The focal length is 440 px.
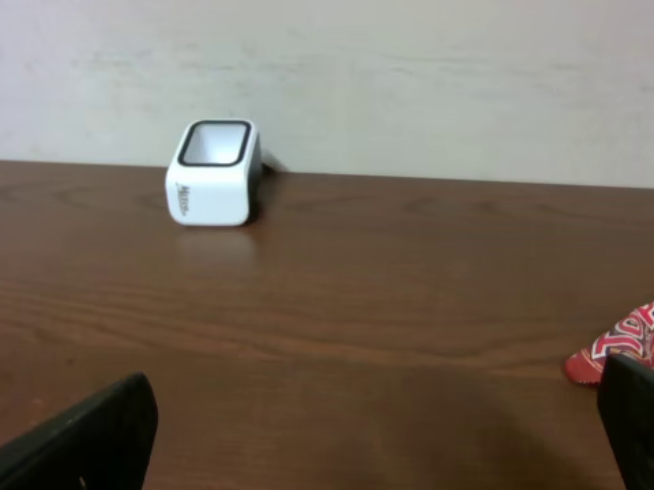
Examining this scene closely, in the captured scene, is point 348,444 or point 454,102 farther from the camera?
point 454,102

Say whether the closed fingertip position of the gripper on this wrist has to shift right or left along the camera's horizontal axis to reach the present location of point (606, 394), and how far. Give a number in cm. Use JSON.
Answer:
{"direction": "right", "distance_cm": 5.1}

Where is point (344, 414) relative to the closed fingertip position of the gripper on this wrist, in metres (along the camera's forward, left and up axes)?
(0.191, -0.003, -0.075)

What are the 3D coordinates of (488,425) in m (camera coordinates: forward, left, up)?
(0.271, -0.102, -0.114)

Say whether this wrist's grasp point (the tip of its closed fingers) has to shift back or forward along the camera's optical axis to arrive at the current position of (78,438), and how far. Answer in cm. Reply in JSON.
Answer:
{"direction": "back", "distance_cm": 2.0}

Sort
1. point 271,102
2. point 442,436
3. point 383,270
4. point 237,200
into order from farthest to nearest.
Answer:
1. point 271,102
2. point 237,200
3. point 383,270
4. point 442,436

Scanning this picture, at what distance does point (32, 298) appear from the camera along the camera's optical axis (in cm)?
40.6

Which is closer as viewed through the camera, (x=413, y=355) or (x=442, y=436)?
(x=442, y=436)

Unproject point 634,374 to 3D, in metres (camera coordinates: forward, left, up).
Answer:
(0.079, -0.058, -0.025)

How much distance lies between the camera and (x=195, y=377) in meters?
0.319

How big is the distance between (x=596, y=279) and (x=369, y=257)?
21.5 cm

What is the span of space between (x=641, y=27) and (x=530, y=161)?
18.8 centimetres

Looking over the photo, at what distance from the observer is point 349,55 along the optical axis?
542mm

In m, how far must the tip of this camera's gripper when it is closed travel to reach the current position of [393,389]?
0.219

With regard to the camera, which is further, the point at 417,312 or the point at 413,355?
the point at 417,312

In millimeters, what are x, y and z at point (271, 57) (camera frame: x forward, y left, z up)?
(561, 68, 236)

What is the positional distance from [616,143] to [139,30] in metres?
0.624

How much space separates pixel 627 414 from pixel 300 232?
1.375 ft

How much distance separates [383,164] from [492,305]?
29.3 cm

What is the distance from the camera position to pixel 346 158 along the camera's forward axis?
609mm

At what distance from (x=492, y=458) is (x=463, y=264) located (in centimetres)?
20.5

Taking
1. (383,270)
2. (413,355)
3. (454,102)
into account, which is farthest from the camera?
(454,102)

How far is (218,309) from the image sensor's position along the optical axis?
1.251 ft

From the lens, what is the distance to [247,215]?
19.43 inches

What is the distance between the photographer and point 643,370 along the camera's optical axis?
3.07 inches

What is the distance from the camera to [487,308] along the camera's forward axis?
366 mm

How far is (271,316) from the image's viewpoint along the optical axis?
371 millimetres
